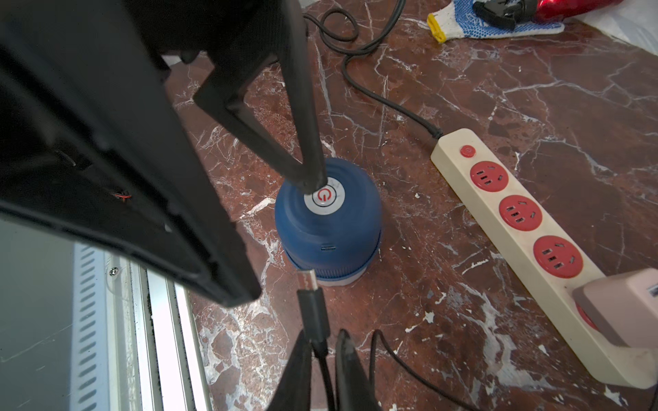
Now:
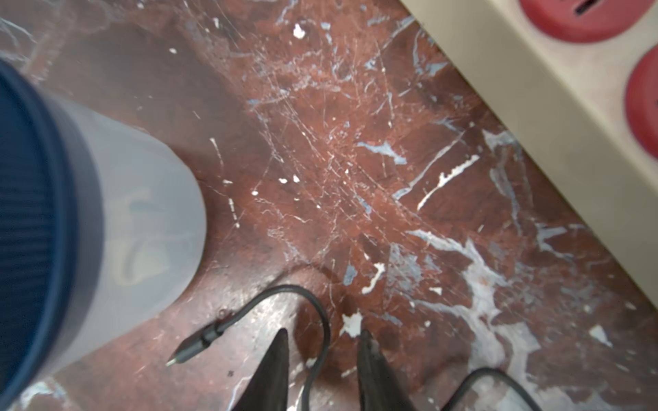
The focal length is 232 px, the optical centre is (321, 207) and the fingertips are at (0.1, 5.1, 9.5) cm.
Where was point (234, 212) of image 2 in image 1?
[380, 254]
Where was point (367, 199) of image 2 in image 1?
[440, 264]
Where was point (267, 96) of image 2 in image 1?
[401, 214]
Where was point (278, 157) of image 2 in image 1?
[403, 238]
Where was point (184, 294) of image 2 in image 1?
[351, 283]
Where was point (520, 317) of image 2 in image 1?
[507, 332]
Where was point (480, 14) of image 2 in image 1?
[487, 212]
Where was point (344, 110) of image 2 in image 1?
[433, 228]
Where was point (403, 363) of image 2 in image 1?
[452, 341]
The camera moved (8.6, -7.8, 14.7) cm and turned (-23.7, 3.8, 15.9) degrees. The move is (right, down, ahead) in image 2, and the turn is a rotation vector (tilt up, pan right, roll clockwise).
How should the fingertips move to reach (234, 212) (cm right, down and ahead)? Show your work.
In image 1: (380, 254)
Lens distortion: small
With the camera's turn undone = (380, 254) rotated by (23.7, -3.8, -15.9) degrees = (362, 142)
Shift in x = 362 - 234 = 128 px
Pixels from centre = 362 - 321 = 41 px
Depth = (focal length · move right - pixels from centre · move ahead) / shift = (232 · 8.6 - 41 · 14.7) / 128 = (1995.2 - 602.7) / 128 = 1392.5 / 128 = 10.9 cm
Right of the camera = (x - centre x) · depth / focal length = (234 - 321) · 10.9 / 232 = -4.1 cm
Down from the camera = (y - centre y) · depth / focal length = (212 - 207) · 10.9 / 232 = 0.2 cm
From the fingertips = (right, down, depth) - fingertips = (-4.1, 0.2, 10.9) - (0.1, 5.1, 9.5) = (-4.2, -4.9, 1.4) cm
If I closed now, would that point be between the fingertips? no
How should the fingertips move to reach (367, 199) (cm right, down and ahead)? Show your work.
In image 1: (440, 264)
Lens distortion: small, but non-square pixels can throw off triangulation
Depth ≈ 10.2 cm
Right of the camera = (x - centre x) · depth / focal length = (367 - 321) · 10.2 / 232 = 2.0 cm
Down from the camera = (y - centre y) · depth / focal length = (199 - 207) · 10.2 / 232 = -0.4 cm
From the fingertips = (right, down, depth) - fingertips = (2.0, -0.4, 10.2) - (0.1, 5.1, 9.5) = (1.9, -5.5, 0.7) cm
If I closed now, would that point be between the fingertips? no
